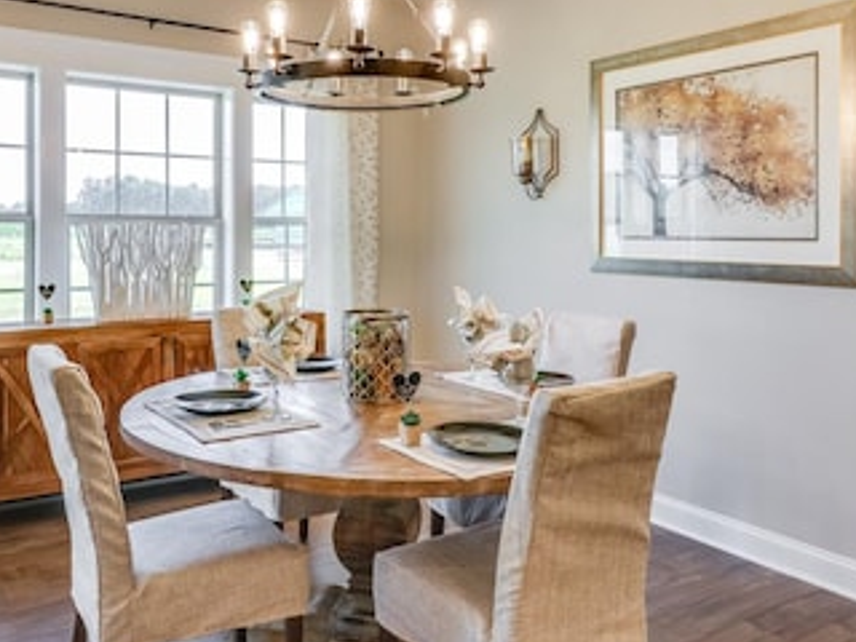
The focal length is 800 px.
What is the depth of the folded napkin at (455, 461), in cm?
182.8
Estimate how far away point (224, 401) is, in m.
2.326
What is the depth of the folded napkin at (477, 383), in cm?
275.4
